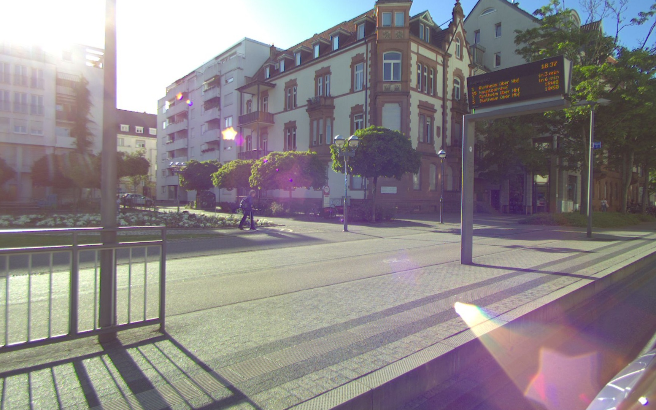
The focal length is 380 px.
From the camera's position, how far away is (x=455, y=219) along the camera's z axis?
22.8 m

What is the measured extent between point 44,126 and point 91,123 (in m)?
4.76

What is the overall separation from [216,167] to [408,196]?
2040 cm

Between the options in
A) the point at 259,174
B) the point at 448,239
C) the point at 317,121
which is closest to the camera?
the point at 448,239

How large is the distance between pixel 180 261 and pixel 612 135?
83.7 feet

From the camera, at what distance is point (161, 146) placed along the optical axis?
6600 centimetres

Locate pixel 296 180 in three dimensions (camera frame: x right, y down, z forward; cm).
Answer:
(-210, -161, 2512)

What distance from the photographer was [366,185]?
30.1 m

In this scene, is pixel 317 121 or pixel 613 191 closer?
pixel 317 121

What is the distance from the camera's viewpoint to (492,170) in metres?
33.0

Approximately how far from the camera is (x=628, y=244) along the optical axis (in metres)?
10.1

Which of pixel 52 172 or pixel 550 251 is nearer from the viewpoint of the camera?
pixel 550 251

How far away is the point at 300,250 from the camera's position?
10.1 m

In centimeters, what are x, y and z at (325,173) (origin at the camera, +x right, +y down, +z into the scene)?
(-18, -220, 2746)

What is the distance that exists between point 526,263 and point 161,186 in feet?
224

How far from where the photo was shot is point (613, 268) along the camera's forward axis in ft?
21.5

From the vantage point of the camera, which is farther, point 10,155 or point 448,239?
point 10,155

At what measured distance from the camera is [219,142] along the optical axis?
49060 mm

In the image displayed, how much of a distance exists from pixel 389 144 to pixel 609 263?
1295 cm

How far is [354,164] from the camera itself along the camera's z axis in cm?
2069

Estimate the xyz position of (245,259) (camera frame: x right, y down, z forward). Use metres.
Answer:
(-1.84, 1.16, 8.35)

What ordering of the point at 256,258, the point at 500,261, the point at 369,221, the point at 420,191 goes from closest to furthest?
the point at 500,261 < the point at 256,258 < the point at 369,221 < the point at 420,191

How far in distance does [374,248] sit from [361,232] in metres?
4.88
